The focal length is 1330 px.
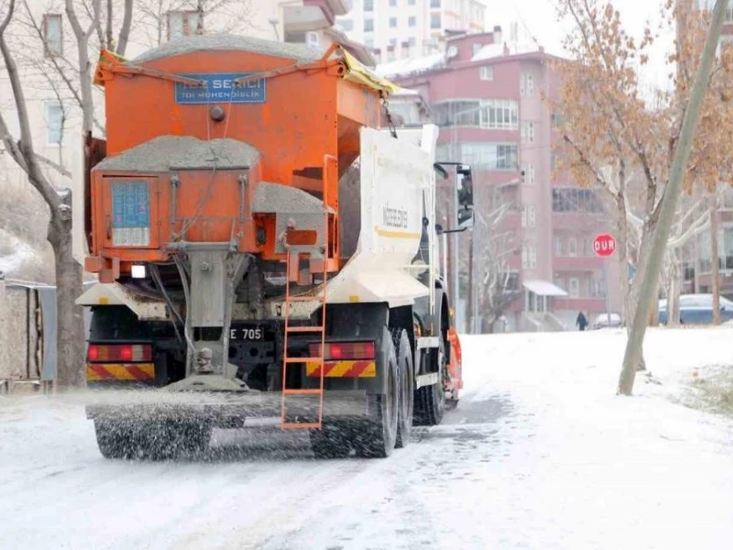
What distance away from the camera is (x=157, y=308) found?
468 inches

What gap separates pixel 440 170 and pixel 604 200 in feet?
131

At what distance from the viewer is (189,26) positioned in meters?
21.8

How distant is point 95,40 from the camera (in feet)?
106

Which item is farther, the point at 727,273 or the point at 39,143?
the point at 727,273

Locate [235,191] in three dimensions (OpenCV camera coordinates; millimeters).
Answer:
(-1094, -698, 11089)

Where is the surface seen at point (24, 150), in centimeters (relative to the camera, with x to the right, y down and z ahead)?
(-439, -159, 1695)

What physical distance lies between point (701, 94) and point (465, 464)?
8197 mm

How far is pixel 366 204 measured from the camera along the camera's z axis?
11724mm

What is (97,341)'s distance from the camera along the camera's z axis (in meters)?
12.1

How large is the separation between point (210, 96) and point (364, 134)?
139 centimetres

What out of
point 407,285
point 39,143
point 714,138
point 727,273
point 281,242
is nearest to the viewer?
point 281,242

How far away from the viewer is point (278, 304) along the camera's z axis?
38.5 ft

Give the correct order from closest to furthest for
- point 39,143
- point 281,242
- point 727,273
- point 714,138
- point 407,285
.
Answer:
point 281,242, point 407,285, point 714,138, point 39,143, point 727,273

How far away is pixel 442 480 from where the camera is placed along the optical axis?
10.4 metres

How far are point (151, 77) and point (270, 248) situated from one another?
1923mm

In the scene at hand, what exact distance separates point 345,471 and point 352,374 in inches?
34.4

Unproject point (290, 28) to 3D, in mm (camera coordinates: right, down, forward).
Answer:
(-2922, -9515, 51372)

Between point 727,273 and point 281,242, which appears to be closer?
point 281,242

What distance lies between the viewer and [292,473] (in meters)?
11.1

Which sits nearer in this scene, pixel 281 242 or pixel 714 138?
pixel 281 242

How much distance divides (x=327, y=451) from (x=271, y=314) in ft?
4.92

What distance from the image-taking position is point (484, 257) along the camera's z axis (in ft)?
243
